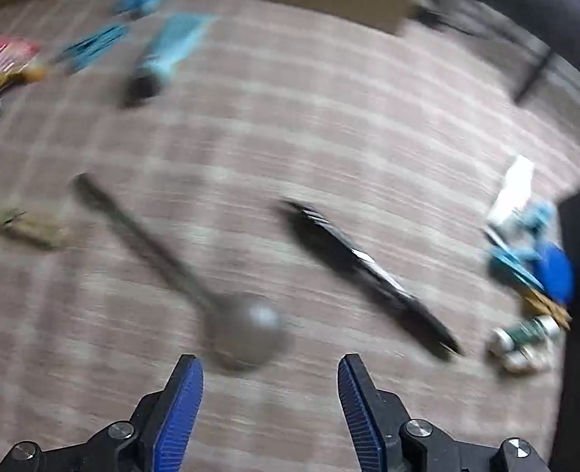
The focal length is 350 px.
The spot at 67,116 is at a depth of 19.6 cm.
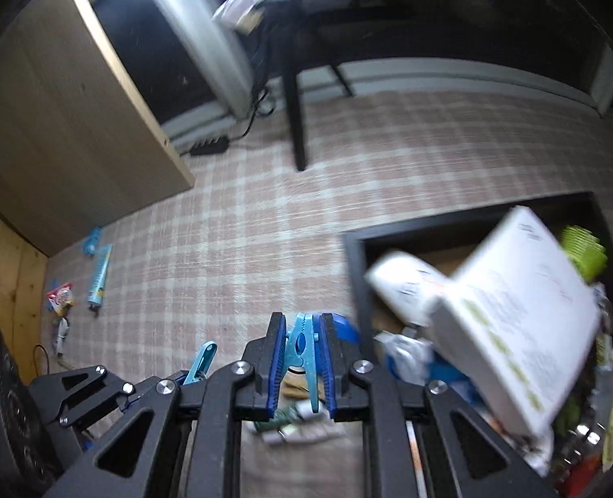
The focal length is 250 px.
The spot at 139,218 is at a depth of 32.1 cm.
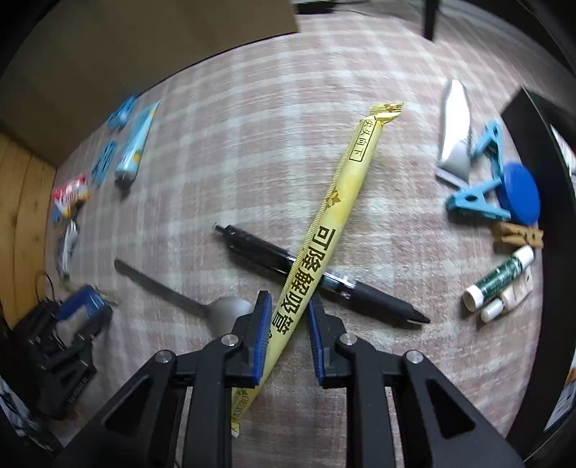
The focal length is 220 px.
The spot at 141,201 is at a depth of 17.4 cm.
